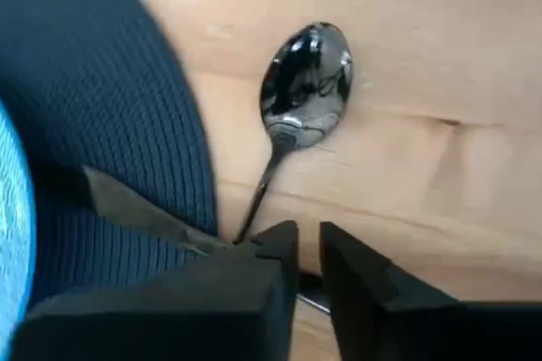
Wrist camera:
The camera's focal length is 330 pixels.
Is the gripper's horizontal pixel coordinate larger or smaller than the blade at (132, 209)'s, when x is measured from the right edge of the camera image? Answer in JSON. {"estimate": "smaller"}
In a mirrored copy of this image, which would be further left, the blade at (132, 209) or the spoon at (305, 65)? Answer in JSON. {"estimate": "the spoon"}
